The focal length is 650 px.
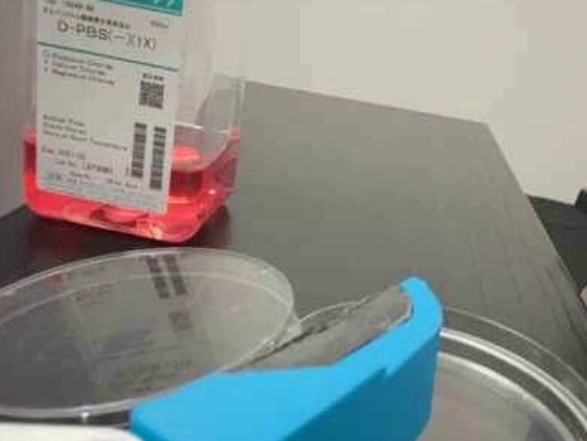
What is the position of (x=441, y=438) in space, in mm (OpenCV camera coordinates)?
(38, 56, 167)

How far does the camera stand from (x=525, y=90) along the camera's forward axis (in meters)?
1.050

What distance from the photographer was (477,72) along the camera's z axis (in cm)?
105.3

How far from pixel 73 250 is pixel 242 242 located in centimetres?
6.9

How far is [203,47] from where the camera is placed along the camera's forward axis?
9.98 inches

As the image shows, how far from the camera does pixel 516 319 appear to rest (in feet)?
0.833

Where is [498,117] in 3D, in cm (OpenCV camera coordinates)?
(34.3, -17.3, 107.1)

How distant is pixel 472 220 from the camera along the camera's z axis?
358 millimetres

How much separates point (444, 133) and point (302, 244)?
1.037 feet

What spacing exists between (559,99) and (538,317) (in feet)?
2.914

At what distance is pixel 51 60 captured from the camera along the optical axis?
0.253 m

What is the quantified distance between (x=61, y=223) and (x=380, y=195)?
0.585 ft

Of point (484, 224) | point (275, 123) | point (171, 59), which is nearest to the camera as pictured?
point (171, 59)

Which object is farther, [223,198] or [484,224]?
[484,224]

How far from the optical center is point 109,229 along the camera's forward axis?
0.282 meters

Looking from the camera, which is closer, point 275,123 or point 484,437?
point 484,437

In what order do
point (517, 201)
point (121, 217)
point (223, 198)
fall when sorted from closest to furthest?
point (121, 217)
point (223, 198)
point (517, 201)

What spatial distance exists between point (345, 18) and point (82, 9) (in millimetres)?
873

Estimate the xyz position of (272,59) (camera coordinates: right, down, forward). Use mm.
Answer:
(-35, -275, 1113)

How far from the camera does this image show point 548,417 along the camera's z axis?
0.174 metres

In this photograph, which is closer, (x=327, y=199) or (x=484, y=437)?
(x=484, y=437)

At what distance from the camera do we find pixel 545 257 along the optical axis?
320 mm

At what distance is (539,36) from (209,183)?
2.935 ft
